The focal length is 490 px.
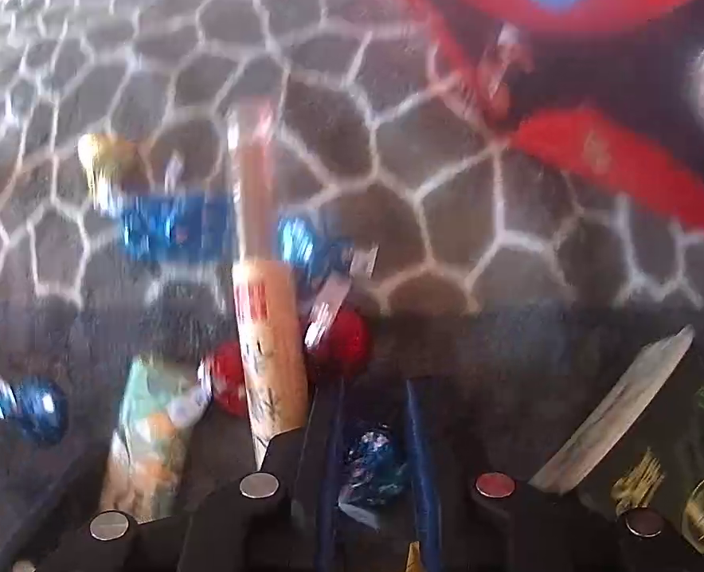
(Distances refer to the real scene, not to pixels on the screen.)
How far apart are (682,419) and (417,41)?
146 mm

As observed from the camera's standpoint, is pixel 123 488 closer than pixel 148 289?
Yes

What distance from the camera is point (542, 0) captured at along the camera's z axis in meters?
0.08

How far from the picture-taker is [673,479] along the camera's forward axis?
0.289 ft

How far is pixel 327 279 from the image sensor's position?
0.13m

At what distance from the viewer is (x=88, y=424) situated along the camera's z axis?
13.5cm

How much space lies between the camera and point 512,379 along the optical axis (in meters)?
0.12

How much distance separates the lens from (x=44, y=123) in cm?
17.0

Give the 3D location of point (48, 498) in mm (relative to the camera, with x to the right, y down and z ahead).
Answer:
(-88, 62, 112)

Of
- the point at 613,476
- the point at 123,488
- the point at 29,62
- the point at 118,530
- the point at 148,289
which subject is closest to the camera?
the point at 118,530

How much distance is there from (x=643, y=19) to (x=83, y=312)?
0.17 m

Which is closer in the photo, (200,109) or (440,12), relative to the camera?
(440,12)

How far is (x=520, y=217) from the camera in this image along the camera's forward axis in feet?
0.44

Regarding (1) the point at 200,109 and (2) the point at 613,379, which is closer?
(2) the point at 613,379

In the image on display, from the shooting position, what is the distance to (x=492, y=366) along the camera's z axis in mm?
126

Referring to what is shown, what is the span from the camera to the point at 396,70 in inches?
6.13

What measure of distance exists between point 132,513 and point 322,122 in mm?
133

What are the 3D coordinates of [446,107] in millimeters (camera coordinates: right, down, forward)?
(30, -58, 149)

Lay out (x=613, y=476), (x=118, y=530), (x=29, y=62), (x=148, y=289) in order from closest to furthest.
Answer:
(x=118, y=530), (x=613, y=476), (x=148, y=289), (x=29, y=62)

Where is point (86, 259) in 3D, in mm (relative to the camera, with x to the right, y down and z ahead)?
(-91, -8, 150)

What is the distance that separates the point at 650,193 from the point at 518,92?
4.9cm

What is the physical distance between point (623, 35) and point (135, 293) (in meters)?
0.14

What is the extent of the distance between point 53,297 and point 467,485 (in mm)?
144
